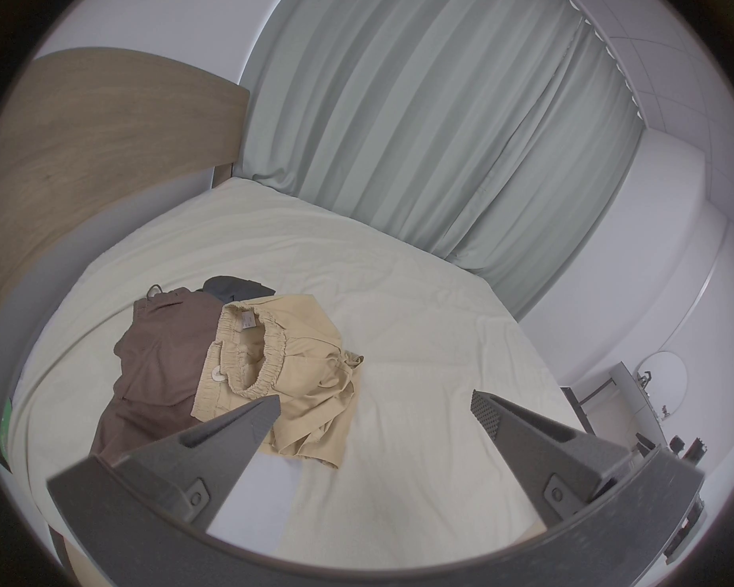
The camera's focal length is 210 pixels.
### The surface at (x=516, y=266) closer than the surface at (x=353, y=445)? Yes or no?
no

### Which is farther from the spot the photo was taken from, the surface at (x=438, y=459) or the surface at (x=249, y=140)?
surface at (x=249, y=140)

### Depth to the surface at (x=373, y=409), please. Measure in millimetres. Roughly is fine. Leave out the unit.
373

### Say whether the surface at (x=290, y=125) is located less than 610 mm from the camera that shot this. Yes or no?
no

